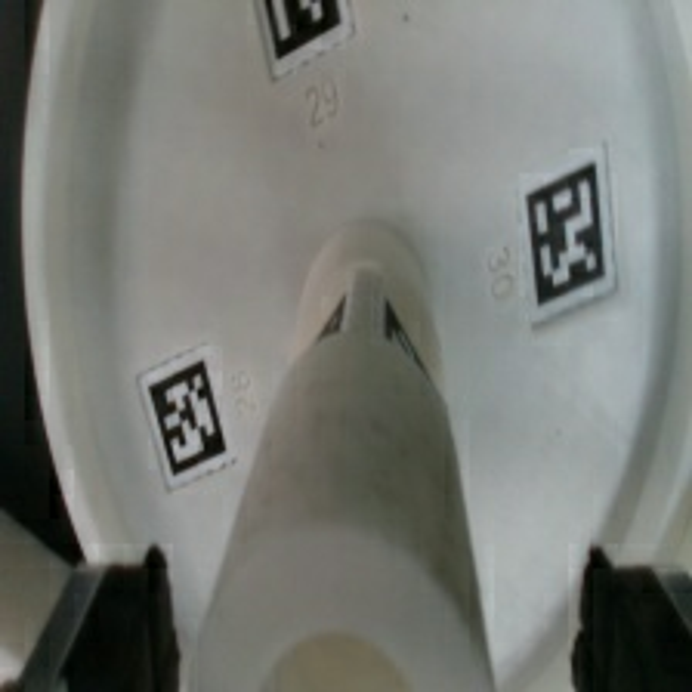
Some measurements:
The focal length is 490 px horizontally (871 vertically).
Which is the more distant of the spot at (143, 214) and the leg @ (366, 464)? the spot at (143, 214)
Can you tell how far the disc @ (186, 186) is from the camera? Report lengths in centimetres. around 15.2 cm
Is the spot at (270, 356) at a shallower depth than the spot at (400, 582)? no
